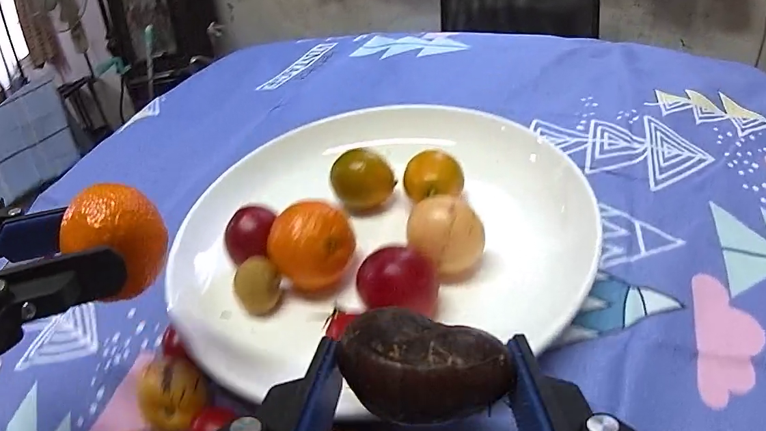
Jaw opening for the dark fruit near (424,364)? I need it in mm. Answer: 28
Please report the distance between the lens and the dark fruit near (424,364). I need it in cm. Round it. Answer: 10
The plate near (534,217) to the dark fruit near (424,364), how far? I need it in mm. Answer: 174
